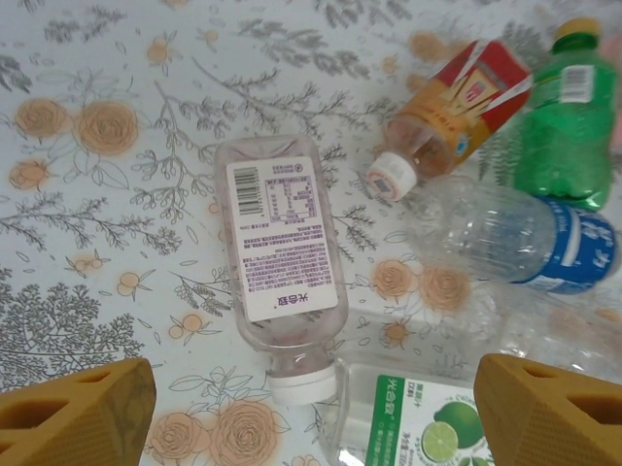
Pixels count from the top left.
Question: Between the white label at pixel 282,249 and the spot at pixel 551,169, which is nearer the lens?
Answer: The white label at pixel 282,249.

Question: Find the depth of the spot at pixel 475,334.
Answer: 27cm.

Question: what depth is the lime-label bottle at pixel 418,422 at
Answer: 22cm.

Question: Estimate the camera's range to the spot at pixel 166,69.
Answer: 27cm.

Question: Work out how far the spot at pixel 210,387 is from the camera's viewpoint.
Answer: 24cm.

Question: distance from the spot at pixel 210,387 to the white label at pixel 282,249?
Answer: 10cm.

